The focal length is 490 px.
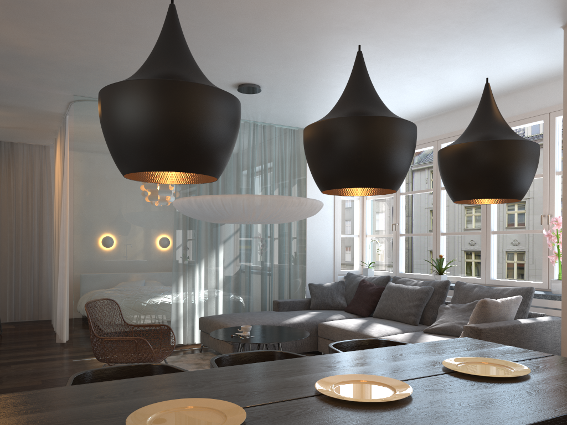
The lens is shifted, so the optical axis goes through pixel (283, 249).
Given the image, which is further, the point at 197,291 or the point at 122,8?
the point at 197,291

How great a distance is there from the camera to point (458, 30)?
355 cm

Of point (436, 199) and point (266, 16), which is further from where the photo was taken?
point (436, 199)

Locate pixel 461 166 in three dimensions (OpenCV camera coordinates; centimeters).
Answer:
(73, -34, 202)

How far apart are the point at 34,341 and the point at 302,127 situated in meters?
4.38

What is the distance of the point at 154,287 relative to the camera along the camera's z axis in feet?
18.2

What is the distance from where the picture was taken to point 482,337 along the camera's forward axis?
3437 millimetres

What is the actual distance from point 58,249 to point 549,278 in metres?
5.73

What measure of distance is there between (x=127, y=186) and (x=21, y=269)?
10.9 ft

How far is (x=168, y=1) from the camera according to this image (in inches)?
124

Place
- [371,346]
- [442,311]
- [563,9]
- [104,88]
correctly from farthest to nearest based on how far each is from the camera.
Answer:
[442,311] > [563,9] > [371,346] > [104,88]

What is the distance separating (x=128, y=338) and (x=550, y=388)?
3.20 metres

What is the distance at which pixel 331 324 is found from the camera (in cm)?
506

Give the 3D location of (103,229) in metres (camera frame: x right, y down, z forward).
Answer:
(-1.94, -0.21, 5.27)

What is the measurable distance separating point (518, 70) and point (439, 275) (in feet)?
7.27

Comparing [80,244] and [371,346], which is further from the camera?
[80,244]

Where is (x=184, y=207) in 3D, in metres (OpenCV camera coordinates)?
(-0.90, -0.38, 4.43)

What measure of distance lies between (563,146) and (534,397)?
2412 millimetres

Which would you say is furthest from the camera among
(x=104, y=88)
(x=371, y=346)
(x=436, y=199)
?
(x=436, y=199)

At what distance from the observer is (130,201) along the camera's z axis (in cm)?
541

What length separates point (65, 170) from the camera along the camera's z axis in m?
5.88

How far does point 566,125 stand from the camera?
3.47 m

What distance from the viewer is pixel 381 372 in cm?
208
